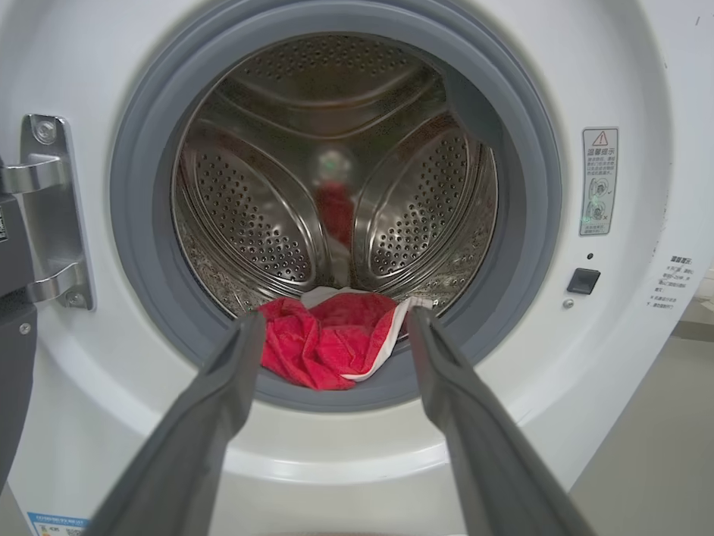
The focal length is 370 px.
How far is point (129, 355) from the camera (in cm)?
31.2
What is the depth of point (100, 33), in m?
0.210
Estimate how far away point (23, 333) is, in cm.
23.4
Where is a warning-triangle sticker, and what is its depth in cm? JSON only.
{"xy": [599, 179], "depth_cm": 27.0}
